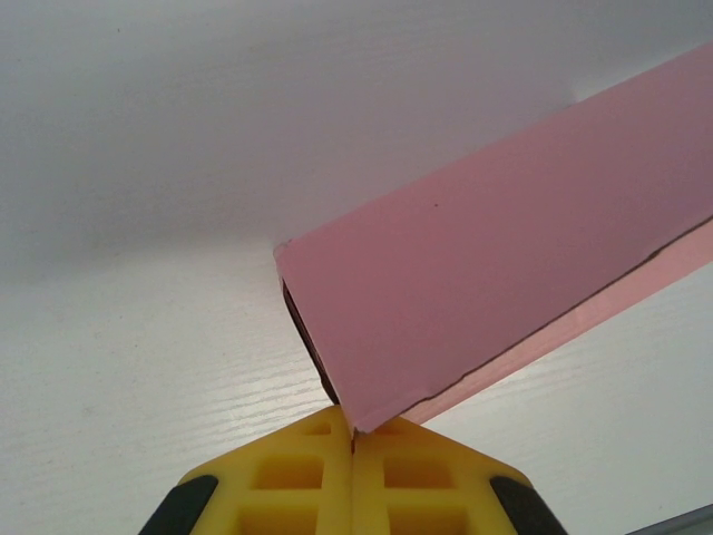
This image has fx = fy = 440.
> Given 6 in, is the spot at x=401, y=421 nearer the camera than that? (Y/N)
Y.
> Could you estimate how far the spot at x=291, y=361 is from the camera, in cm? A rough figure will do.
~18 cm.
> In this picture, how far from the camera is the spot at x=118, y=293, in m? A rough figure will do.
~0.16 m.
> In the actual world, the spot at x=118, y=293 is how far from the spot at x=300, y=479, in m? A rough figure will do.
~0.12 m.
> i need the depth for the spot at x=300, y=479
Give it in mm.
~73 mm.
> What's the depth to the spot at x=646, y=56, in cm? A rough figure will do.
~20 cm.
